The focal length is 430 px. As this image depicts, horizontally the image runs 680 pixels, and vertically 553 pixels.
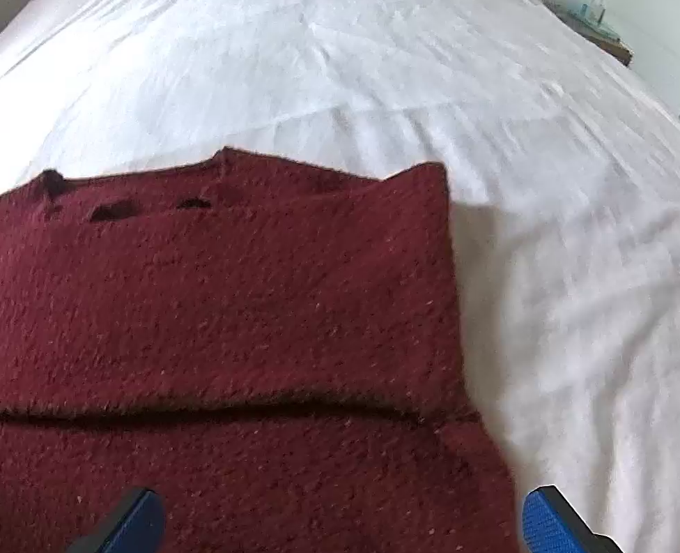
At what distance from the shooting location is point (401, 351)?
0.225 m

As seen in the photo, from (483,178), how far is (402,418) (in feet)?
0.731

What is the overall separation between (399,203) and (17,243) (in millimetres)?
279

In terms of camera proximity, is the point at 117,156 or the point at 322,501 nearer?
the point at 322,501

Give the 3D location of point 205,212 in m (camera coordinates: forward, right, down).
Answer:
(0.275, -0.088, -0.045)

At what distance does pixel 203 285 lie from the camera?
23.8 cm

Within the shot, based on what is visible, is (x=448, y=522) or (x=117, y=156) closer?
(x=448, y=522)

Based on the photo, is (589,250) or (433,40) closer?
(589,250)

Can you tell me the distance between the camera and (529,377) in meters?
0.235

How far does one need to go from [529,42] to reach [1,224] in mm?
827

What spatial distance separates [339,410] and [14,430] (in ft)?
0.626

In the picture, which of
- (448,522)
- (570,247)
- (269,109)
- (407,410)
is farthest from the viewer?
(269,109)

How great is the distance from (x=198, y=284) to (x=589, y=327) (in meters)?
0.253

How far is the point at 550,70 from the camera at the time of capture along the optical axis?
0.565 meters

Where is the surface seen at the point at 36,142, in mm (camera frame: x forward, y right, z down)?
(367, -321, -163)

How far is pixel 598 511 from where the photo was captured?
0.600 ft

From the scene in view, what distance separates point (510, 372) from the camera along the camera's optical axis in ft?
0.778

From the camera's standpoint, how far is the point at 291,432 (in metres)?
0.204

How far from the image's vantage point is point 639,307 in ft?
0.892

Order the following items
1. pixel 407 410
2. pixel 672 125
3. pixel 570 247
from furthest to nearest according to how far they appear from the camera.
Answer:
pixel 672 125 > pixel 570 247 > pixel 407 410

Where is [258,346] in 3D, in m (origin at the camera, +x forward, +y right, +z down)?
(0.220, -0.042, 0.036)

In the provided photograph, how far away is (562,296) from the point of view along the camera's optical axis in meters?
0.273

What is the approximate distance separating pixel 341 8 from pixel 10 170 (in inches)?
24.04
